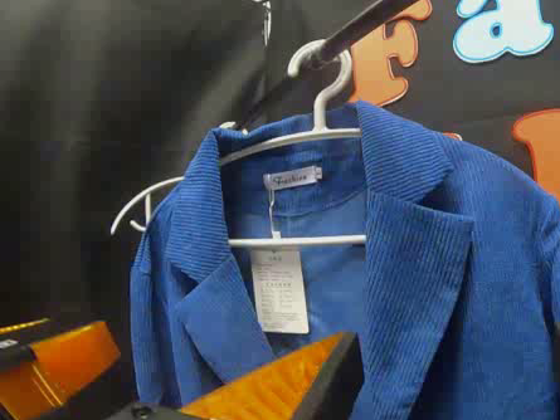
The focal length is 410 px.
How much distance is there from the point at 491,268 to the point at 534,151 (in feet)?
1.80

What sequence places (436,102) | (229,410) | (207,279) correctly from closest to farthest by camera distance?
(229,410) → (207,279) → (436,102)

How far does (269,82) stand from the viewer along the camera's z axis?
4.053 ft

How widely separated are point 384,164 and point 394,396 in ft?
0.69

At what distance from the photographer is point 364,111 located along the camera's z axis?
12.94 inches

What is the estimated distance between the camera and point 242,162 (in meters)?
0.39

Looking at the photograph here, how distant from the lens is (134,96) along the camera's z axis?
991 millimetres

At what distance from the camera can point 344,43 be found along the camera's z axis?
314 mm

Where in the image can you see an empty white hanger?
[169, 185]

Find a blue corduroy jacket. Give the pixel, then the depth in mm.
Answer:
[456, 252], 271 mm

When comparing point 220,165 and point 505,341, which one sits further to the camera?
point 220,165

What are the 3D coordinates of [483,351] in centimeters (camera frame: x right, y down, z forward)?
(14.3, 12.9, 26.4)

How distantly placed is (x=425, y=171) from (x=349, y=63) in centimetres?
14.2

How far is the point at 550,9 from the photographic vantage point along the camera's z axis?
24.38 inches

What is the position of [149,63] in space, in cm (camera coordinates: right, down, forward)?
(-38.8, -41.1, 99.9)

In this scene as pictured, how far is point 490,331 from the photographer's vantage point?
264 mm

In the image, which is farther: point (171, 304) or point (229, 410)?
point (171, 304)

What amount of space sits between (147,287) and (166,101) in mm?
757

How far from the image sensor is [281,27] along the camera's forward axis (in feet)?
4.02
